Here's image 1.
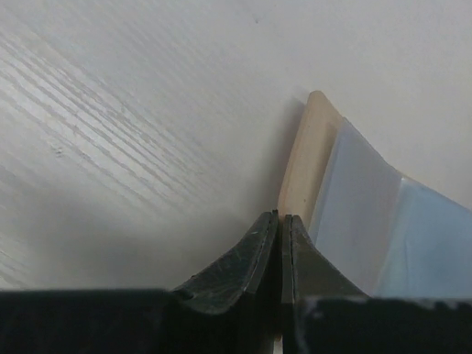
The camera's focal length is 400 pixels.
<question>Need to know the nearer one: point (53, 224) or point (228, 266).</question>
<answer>Closer: point (228, 266)</answer>
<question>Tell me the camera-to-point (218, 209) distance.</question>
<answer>16.9 centimeters, roughly.</answer>
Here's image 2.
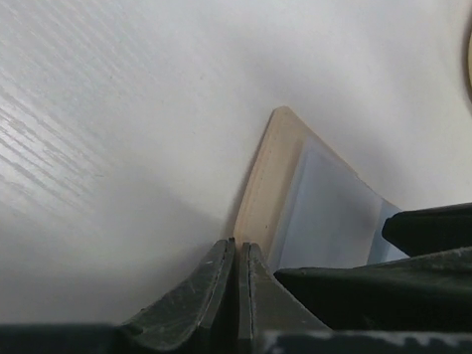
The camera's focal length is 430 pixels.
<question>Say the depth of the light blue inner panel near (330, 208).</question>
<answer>Depth: 18.7 centimeters.</answer>
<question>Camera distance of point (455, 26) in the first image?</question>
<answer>The camera is 22.9 centimeters from point (455, 26) in the first image.</answer>
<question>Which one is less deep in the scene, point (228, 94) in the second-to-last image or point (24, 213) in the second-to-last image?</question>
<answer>That's point (24, 213) in the second-to-last image.</answer>
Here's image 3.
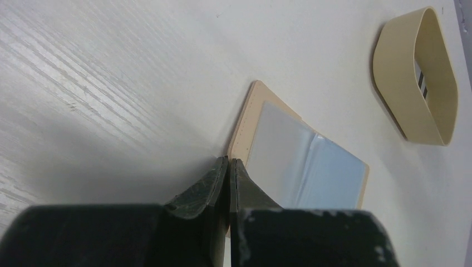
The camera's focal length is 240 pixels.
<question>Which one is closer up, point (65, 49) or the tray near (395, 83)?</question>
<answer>Should be point (65, 49).</answer>
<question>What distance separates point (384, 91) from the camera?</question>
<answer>It's roughly 26.1 centimeters from the lens.</answer>
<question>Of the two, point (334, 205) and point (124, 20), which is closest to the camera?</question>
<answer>It looks like point (124, 20) is nearer.</answer>
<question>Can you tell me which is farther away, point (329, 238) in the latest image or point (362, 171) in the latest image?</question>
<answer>Point (362, 171) in the latest image, it's more distant.</answer>
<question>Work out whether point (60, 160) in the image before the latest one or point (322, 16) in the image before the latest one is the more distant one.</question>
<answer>Point (322, 16) in the image before the latest one is deeper.</answer>
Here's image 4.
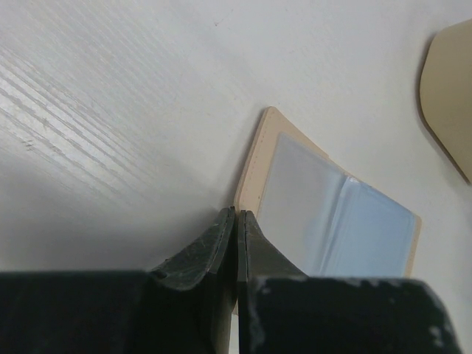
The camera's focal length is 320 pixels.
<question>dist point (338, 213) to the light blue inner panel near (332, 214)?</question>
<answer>Around 0.6 centimeters.</answer>
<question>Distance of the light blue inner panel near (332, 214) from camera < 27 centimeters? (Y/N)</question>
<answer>Y</answer>
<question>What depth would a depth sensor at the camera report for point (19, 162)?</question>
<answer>Roughly 11.3 centimeters.</answer>
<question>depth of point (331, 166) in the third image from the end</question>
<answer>Close to 18.9 centimeters.</answer>
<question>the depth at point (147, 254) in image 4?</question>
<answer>13.8 centimeters from the camera.</answer>
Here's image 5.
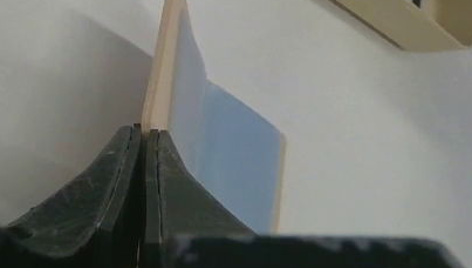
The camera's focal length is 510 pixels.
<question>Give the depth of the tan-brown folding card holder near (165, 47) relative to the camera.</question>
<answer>Estimated at 15.7 centimeters.</answer>
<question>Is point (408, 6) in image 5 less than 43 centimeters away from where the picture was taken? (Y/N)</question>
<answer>Y</answer>
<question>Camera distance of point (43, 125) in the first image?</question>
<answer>About 14.5 centimeters from the camera.</answer>
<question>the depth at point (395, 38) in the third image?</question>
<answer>Somewhere near 24.8 centimeters.</answer>
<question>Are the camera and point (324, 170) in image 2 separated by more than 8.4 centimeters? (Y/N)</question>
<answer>Y</answer>
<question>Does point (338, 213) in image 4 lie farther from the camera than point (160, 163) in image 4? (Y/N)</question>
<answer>Y</answer>
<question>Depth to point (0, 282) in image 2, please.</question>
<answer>11.5 centimeters or so.</answer>
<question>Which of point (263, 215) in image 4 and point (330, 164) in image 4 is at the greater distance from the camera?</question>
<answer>Point (330, 164) in image 4 sits farther back.</answer>
